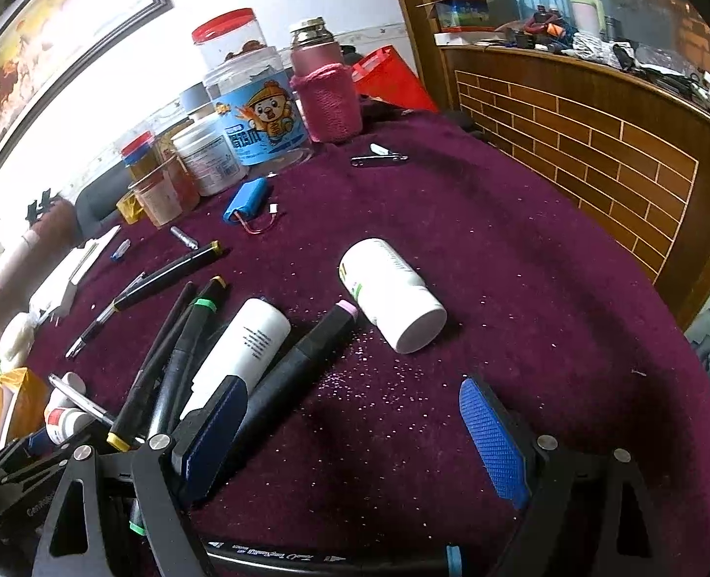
How far from the camera would you say the spot at pixel (452, 129) is, in inches?

about 11.8 inches

How far back from the lens is the spot at pixel (250, 126), in inches?

about 11.8 inches

Could you check if the spot at pixel (154, 200) is closer to the camera than 20 inches? True or false?

true

Give the 3D distance separating the spot at pixel (153, 149) and the spot at pixel (373, 313). (in inches)

about 14.6 inches

Using depth, how far is the spot at pixel (586, 228) from the spot at pixel (452, 129), in inches?

about 8.0 inches

At what distance from the camera does the spot at pixel (586, 228) appear, in inches?

about 6.4 inches

Which is the more distant of the spot at pixel (373, 313) and the spot at pixel (153, 149)?

the spot at pixel (153, 149)

Give the depth of the spot at pixel (568, 155) relative to the camera. (in inches)

about 23.2 inches

